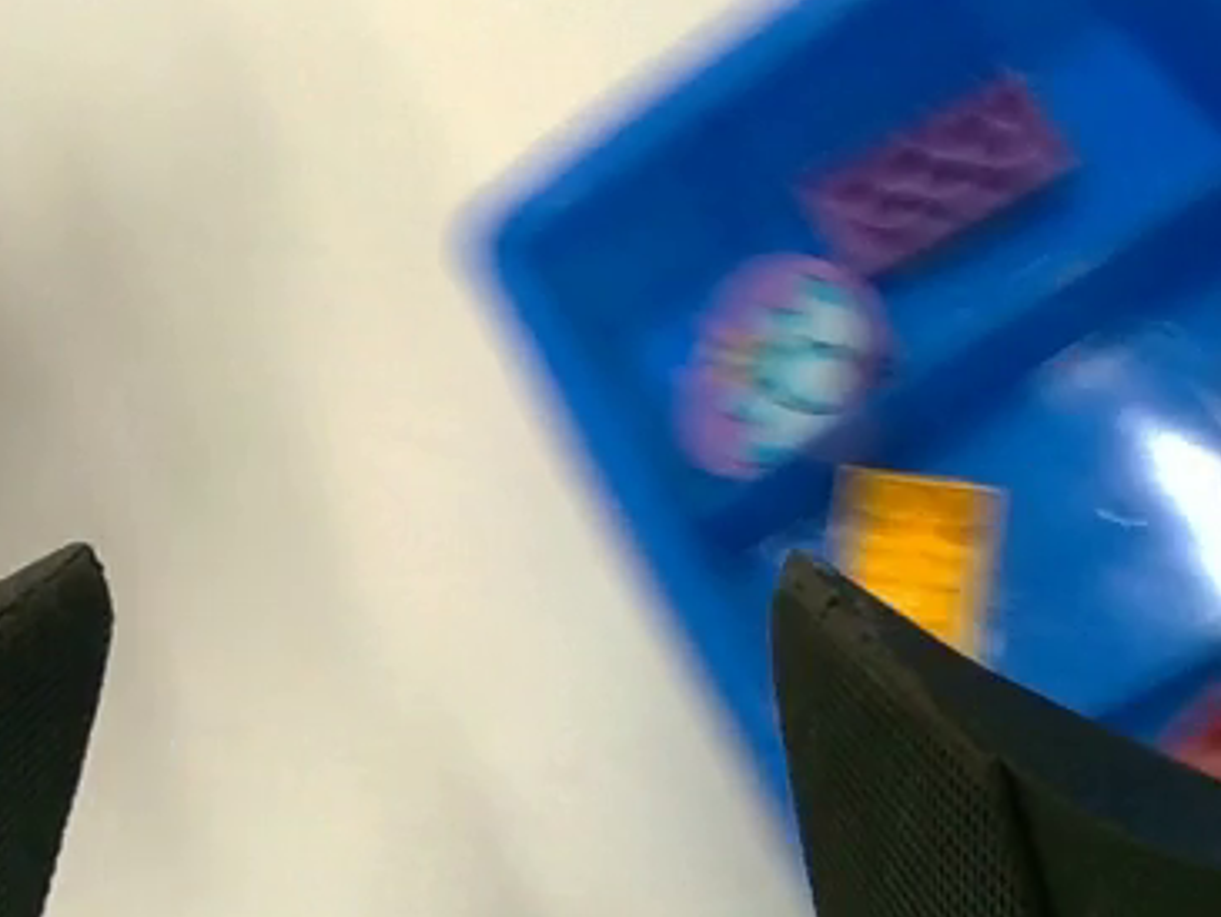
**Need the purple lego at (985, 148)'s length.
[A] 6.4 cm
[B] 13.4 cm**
A

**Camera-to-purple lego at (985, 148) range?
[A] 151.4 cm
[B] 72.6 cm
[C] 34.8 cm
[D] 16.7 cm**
C

